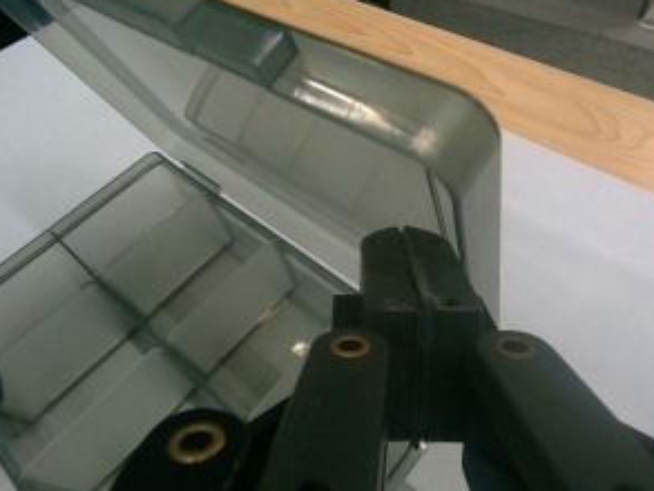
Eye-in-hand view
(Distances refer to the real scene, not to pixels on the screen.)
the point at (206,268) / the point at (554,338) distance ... 176mm
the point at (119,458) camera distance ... 206mm
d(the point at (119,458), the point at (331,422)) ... 186mm
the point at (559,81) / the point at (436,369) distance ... 330mm
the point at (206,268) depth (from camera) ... 263mm
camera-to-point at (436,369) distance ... 78mm
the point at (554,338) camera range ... 211mm
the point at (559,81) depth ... 338mm
